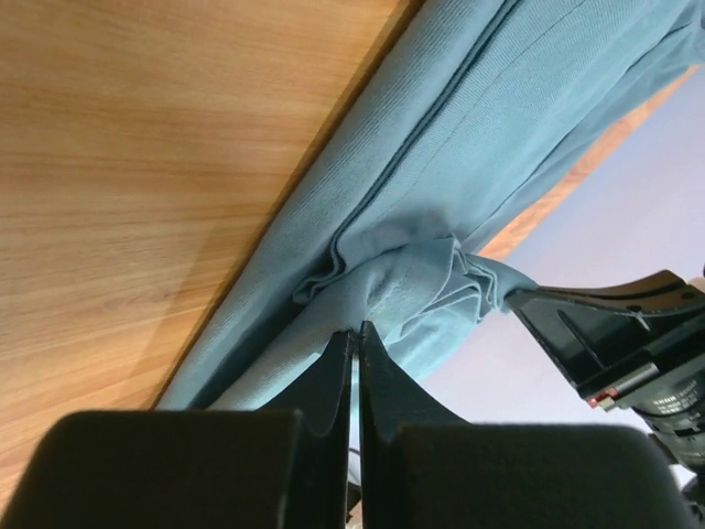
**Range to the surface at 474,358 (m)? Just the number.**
0.792

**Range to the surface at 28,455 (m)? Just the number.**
0.130

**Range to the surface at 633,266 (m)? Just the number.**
0.628

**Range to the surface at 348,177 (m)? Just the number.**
0.119

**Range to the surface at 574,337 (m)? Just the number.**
0.296

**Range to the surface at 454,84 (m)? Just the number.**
0.124

